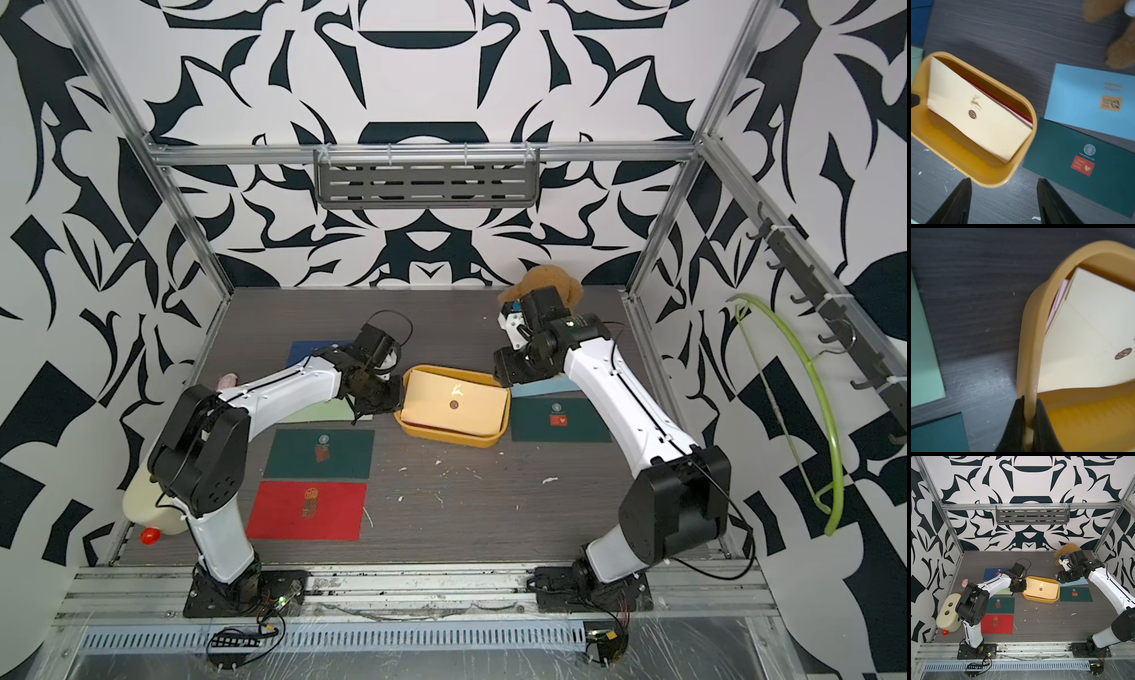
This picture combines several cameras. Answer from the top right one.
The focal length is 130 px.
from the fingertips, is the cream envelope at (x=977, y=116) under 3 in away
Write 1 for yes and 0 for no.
0
